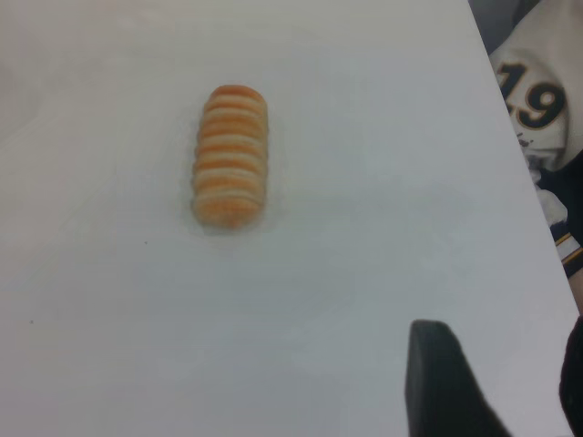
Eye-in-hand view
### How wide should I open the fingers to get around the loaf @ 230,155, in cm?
6.3

